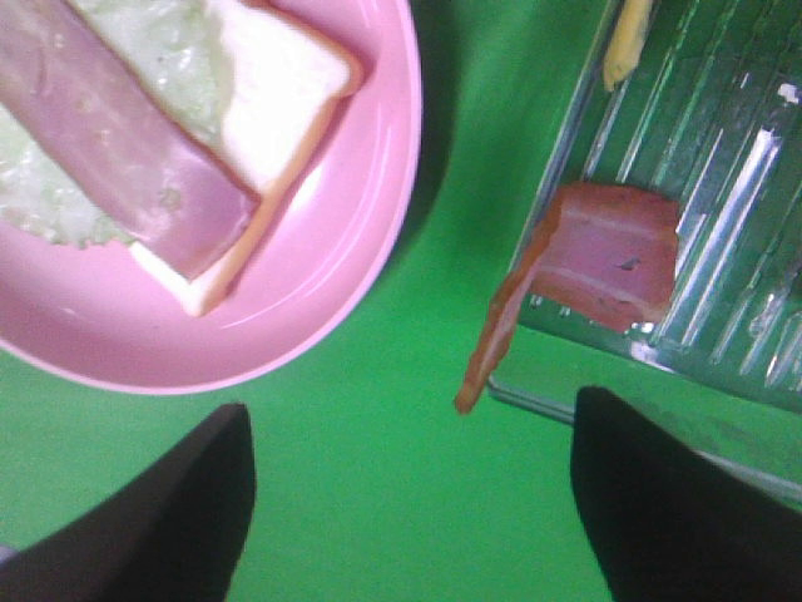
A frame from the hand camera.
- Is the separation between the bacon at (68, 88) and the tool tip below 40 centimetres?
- yes
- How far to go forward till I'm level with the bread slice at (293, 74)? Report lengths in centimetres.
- 11.3 centimetres
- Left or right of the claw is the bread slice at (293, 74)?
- left
